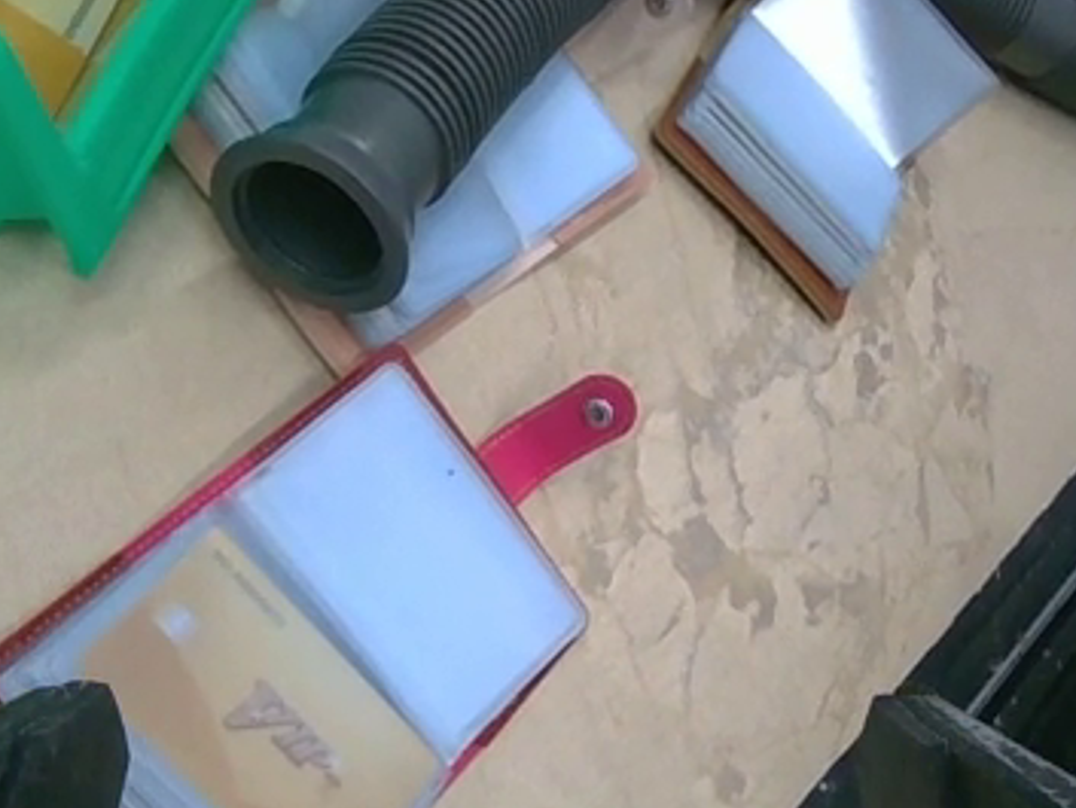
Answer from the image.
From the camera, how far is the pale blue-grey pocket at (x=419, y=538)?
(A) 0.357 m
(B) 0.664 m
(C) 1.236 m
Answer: (A) 0.357 m
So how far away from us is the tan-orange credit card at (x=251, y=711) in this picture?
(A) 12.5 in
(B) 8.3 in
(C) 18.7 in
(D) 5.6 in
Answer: (A) 12.5 in
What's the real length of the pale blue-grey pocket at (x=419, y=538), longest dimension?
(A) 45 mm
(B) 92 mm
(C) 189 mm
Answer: (B) 92 mm
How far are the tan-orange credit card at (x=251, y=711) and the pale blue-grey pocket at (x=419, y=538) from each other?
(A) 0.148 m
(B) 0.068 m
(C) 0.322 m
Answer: (B) 0.068 m
